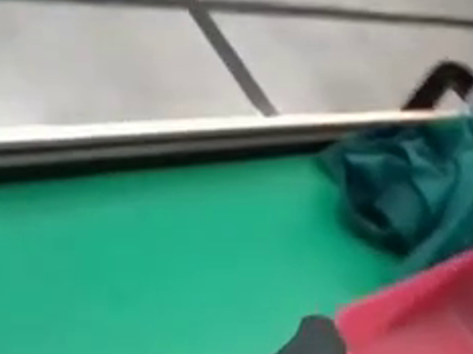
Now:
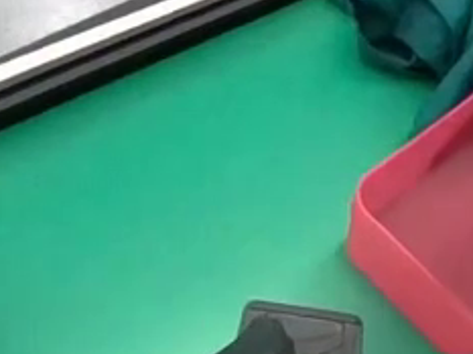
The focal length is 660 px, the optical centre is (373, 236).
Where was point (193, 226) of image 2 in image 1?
[151, 327]
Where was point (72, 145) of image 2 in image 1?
[47, 220]
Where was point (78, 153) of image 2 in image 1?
[51, 229]
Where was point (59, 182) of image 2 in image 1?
[24, 250]
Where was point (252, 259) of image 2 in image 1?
out of view
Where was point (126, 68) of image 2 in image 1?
[121, 166]
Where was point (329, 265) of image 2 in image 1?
out of view
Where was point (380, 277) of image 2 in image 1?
out of view
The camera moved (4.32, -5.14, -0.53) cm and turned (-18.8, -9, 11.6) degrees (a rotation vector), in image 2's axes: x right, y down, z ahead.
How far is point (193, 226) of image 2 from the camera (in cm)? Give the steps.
Match in image 1: (151, 327)
Lens distortion: small
With the camera's turn undone = (151, 327) rotated by (18.8, 9, -11.6) degrees = (262, 141)
Shift in y = 141 - 226 = -85 px
Pixels from centre = 141 - 236 = -95 px
Depth = (focal length * move down - pixels from centre * move ahead) / shift = (660 * (-5.14) - (-95) * (-0.53)) / (-85) = (-3392.4 - 50.35) / (-85) = -3442.75 / (-85) = 40.5 cm
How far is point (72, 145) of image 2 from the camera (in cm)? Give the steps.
Match in image 1: (47, 220)
Lens distortion: small
With the camera's turn undone = (47, 220) rotated by (18.8, 9, -11.6) degrees = (138, 60)
Shift in y = 60 - 145 = -85 px
Pixels from centre = 60 - 236 = -176 px
Depth = (focal length * move down - pixels from centre * move ahead) / shift = (660 * (-5.14) - (-176) * (-0.53)) / (-85) = (-3392.4 - 93.28) / (-85) = -3485.68 / (-85) = 41.0 cm
